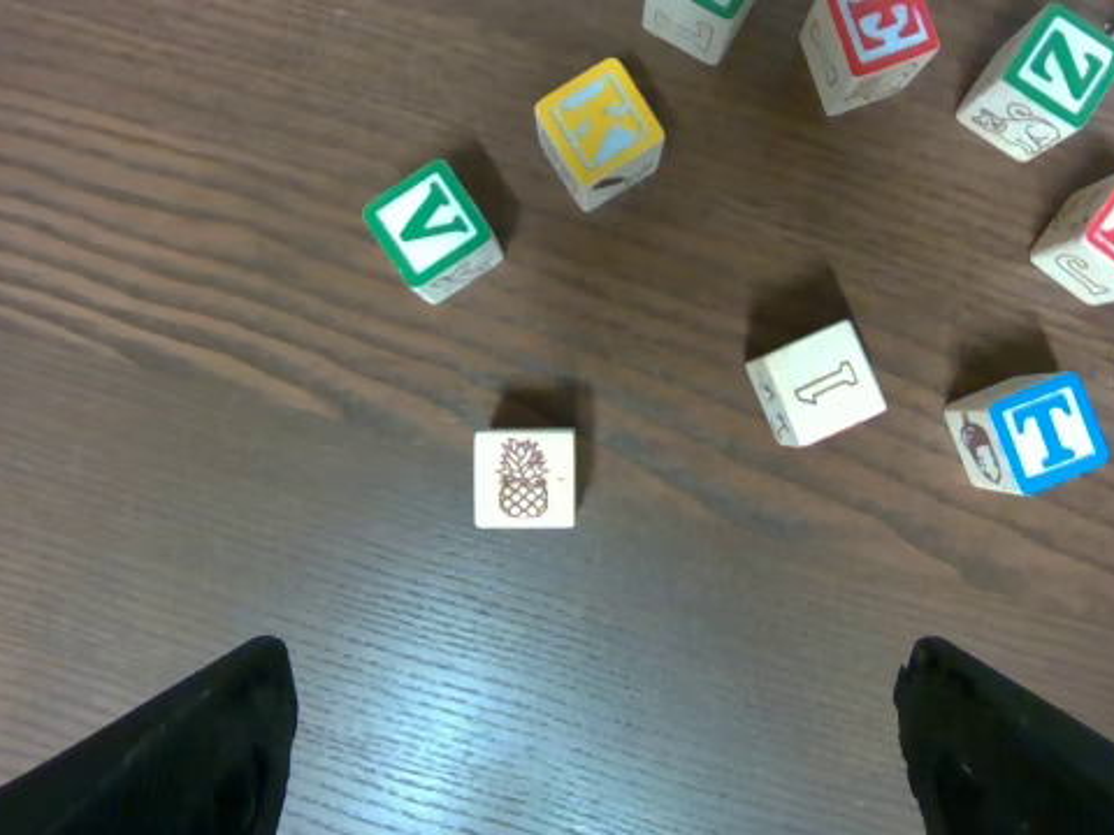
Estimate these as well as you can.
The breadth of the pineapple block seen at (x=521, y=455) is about 3.0 centimeters.
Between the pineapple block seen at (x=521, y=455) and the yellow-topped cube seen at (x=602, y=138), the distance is 9.9 centimeters.
